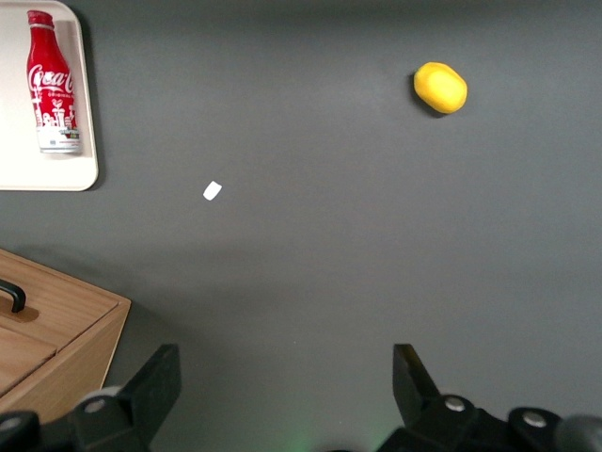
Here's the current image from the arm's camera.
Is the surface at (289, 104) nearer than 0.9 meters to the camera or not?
yes
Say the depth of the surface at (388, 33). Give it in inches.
20.7
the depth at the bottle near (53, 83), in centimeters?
50.7
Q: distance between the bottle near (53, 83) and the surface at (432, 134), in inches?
21.9
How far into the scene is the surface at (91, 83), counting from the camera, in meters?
0.541
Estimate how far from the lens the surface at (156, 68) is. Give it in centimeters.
53.5
